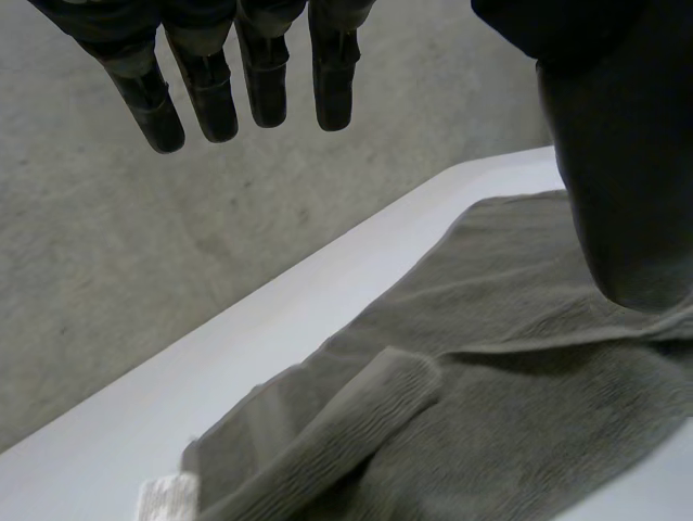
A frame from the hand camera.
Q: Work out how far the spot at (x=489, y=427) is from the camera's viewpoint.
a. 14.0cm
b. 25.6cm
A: b
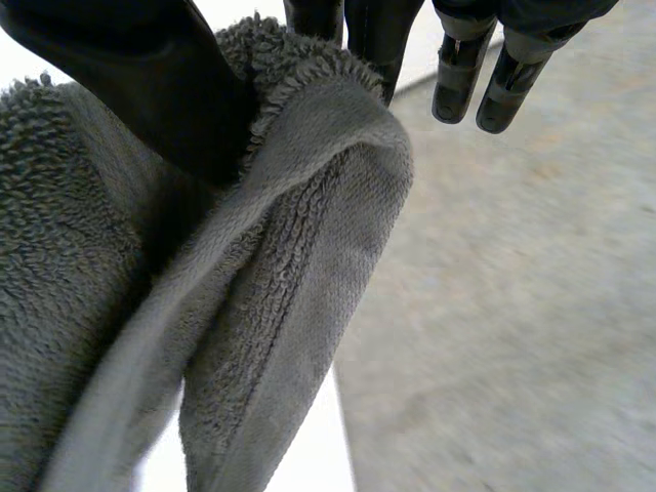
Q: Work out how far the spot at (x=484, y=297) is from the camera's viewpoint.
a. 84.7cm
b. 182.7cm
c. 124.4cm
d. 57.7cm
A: d
